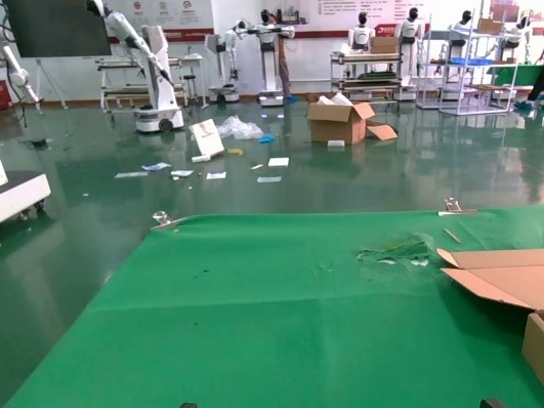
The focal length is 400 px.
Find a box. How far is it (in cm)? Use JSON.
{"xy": [385, 45], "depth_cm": 497.0}
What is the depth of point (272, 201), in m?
2.857
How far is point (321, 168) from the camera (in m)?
3.464
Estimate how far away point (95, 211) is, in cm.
269.3
